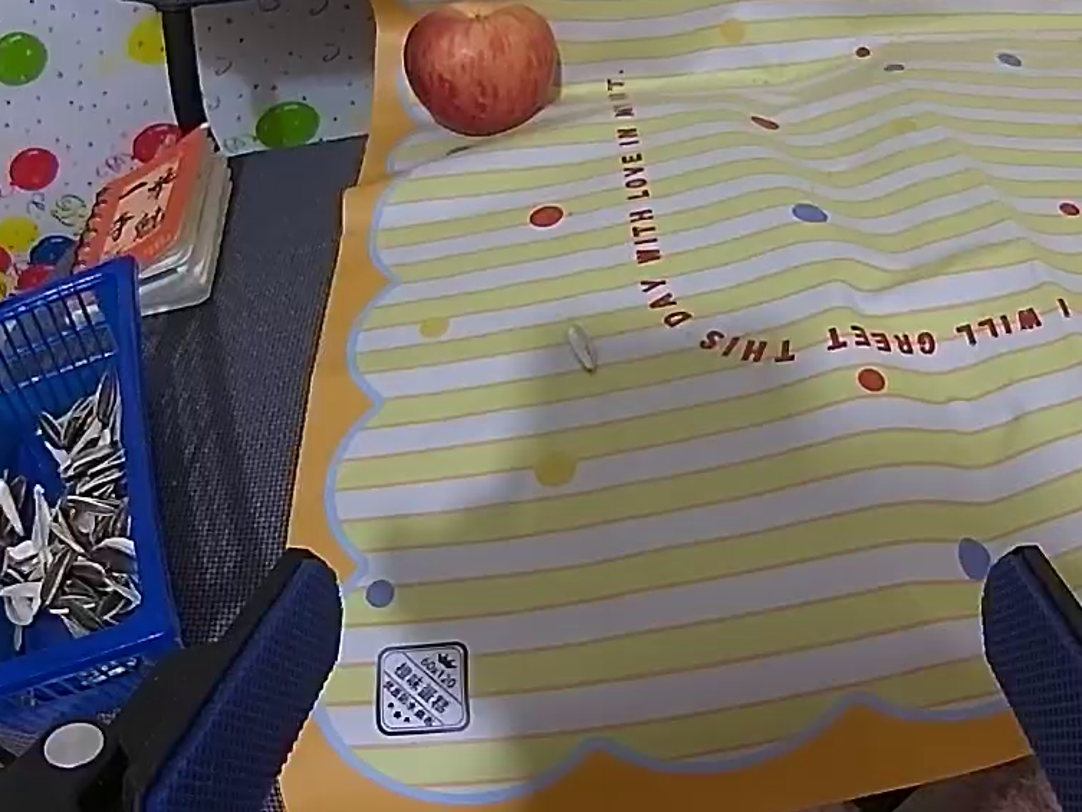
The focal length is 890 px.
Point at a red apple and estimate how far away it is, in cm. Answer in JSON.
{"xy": [480, 65], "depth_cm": 42.0}
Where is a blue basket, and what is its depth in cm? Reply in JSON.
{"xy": [30, 495], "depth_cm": 27.8}
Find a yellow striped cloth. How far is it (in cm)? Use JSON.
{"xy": [864, 148], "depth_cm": 41.9}
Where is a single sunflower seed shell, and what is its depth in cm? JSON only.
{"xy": [581, 345], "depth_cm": 33.3}
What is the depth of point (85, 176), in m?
0.609
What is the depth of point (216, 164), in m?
0.423
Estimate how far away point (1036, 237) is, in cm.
35.3
